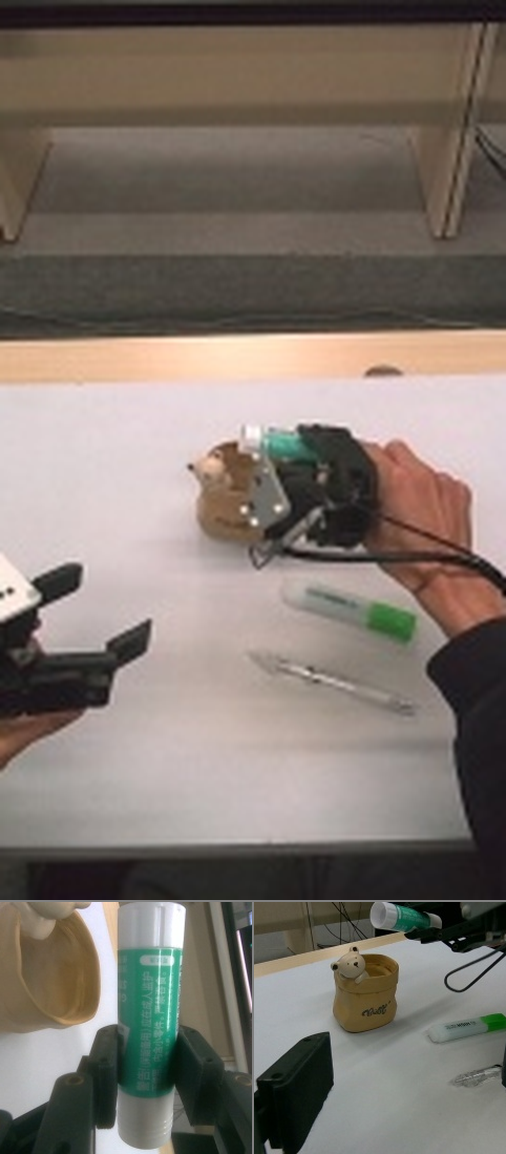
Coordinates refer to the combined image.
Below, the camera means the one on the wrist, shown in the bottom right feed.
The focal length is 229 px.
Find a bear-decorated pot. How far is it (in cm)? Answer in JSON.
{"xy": [365, 993], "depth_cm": 25.8}
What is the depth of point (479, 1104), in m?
0.229
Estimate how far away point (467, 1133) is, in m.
0.205
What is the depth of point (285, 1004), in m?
0.328
